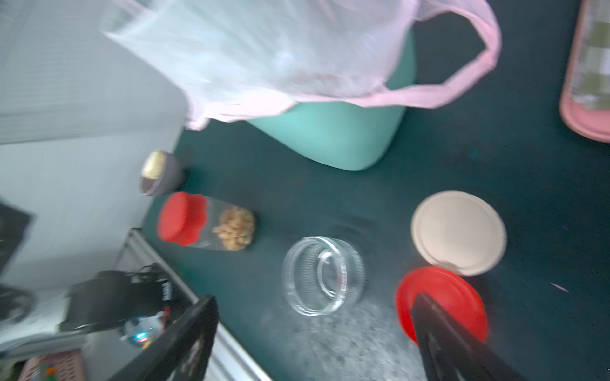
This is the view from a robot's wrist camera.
**By how much, and which way, is the beige lid @ (459, 233) off to the side of the gripper? [millimetres] Just the number. Use signs: + is right.**
150

**Tell me whether the red lid @ (181, 219) is left or right of the end effector.**
left

**If the gripper moves 410 millimetres in the direction it points, is it still short of the red lid @ (181, 219), or not?**
no

